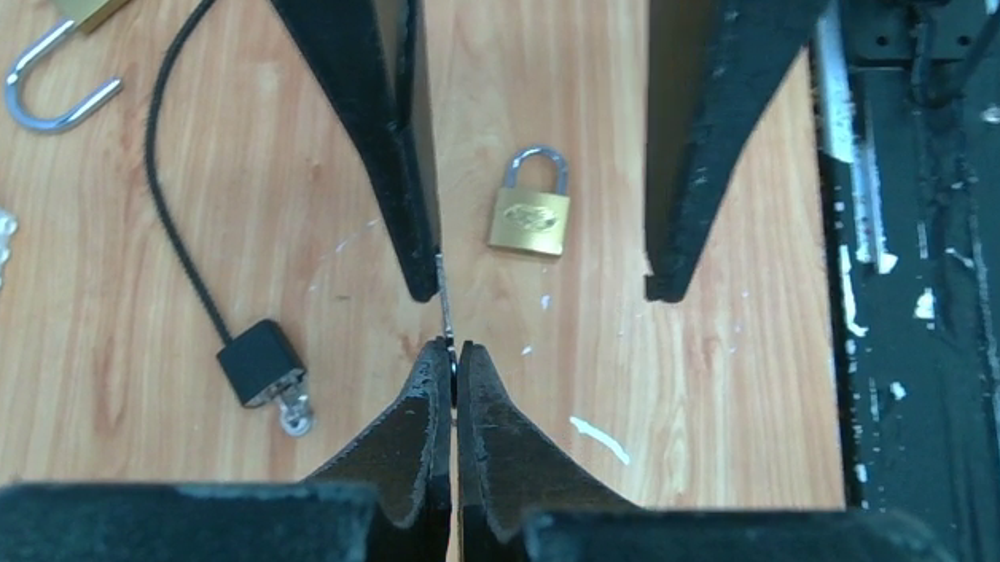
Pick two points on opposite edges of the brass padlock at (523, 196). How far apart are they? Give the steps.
True span ≈ 3.5 cm
Endpoints: (499, 193), (568, 204)
Apparent span = sqrt((568 - 499)^2 + (204 - 193)^2) = 70 px
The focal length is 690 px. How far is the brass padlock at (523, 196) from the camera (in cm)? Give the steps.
Distance = focal length * true span / apparent span = 690 * 3.5 / 70 = 34.5 cm
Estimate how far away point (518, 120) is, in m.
0.369
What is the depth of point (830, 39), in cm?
36.5
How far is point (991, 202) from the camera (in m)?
0.335
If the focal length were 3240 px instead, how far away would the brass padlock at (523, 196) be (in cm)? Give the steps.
Distance = focal length * true span / apparent span = 3240 * 3.5 / 70 = 162.0 cm
